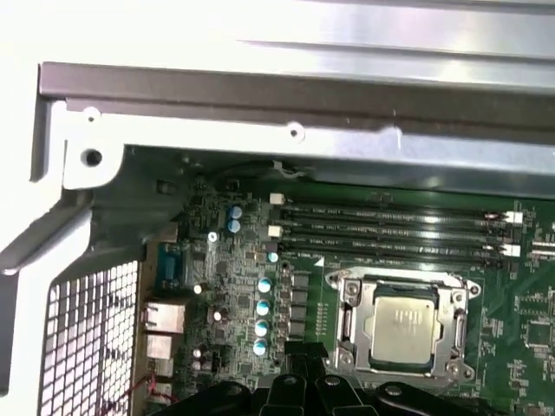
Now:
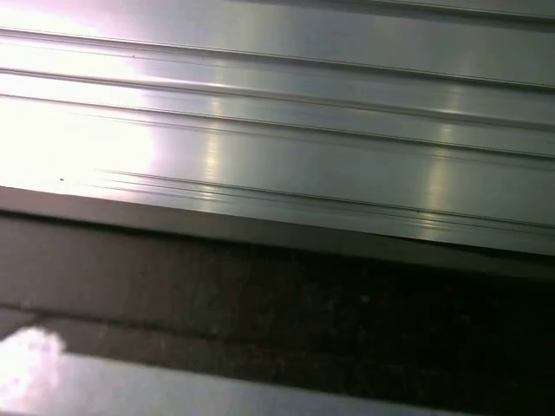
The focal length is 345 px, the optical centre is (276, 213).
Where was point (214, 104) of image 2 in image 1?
hidden
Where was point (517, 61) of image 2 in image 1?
[526, 39]
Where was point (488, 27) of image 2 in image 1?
[503, 13]
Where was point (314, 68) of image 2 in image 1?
[367, 52]
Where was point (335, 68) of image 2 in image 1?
[383, 51]
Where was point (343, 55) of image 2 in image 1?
[390, 41]
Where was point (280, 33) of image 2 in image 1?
[340, 25]
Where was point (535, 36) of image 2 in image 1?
[540, 19]
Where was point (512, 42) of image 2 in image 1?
[522, 24]
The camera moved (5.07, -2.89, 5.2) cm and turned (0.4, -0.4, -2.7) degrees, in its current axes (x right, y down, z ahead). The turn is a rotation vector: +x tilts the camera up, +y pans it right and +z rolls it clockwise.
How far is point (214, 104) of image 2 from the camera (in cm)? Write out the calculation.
Same point in image 1: hidden, so can't triangulate
Depth by eye ≈ 20.5 cm
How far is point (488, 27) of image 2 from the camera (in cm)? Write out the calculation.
Same point in image 1: (503, 13)
Lens distortion: small
Corrected for the turn = (503, 13) rotated by (-0.4, 0.4, 2.7) degrees = (515, 26)
Parallax in x = 515 - 488 = 27 px
Pixels from centre = 515 - 276 = 239 px
Depth = (focal length × move right - pixels from centre × move ahead) / parallax = (345 × 5.07 - 239 × 5.2) / 27 = (1749.15 - 1242.8) / 27 = 506.35 / 27 = 18.8 cm
